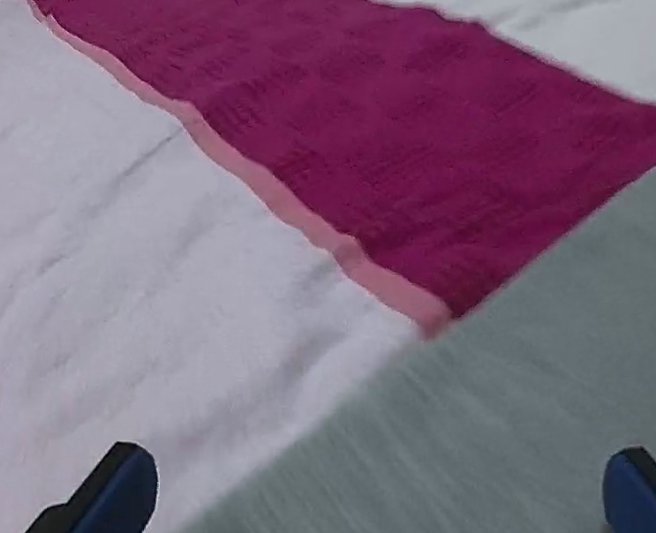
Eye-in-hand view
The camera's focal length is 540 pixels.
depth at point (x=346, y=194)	23.2 centimeters
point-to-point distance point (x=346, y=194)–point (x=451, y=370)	9.9 centimeters
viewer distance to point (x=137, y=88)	34.9 centimeters
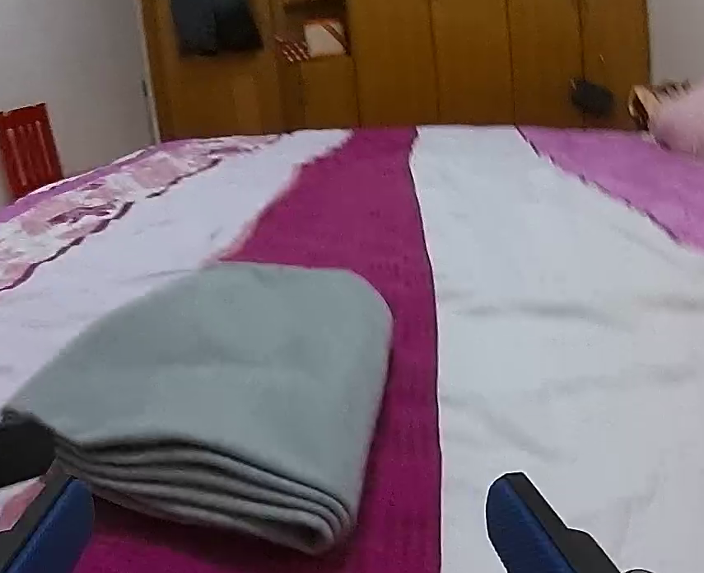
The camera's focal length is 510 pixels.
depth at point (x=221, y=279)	31.1 centimeters
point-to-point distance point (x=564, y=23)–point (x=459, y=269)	250.7 centimeters
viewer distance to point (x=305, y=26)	259.5 centimeters
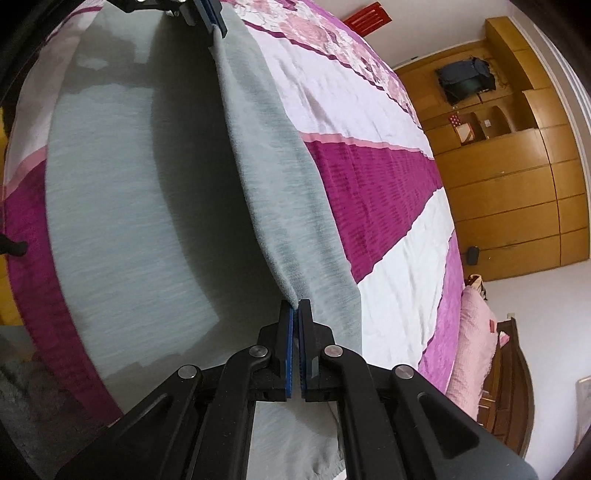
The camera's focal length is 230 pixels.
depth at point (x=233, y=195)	15.6 centimeters
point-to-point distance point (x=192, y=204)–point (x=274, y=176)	5.6 centimeters
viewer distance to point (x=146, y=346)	9.8 centimeters
